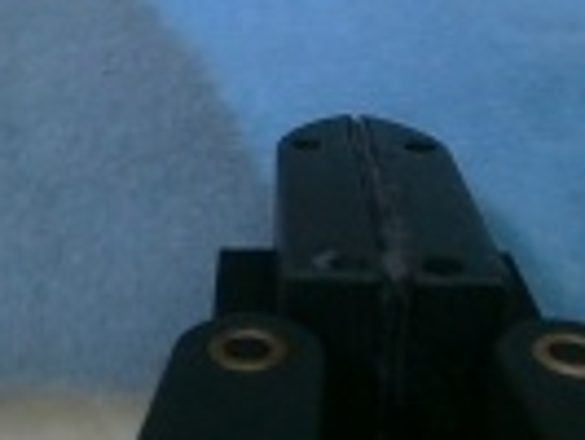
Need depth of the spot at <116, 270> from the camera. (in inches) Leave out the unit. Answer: 4.0
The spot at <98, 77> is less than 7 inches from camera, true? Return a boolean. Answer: True
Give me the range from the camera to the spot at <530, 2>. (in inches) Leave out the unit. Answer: 4.7
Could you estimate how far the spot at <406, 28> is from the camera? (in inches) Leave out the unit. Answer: 4.7
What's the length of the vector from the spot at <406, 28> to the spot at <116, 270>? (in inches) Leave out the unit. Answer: 1.9
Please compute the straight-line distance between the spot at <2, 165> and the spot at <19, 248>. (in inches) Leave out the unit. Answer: 0.5
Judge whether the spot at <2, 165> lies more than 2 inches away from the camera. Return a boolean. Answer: True
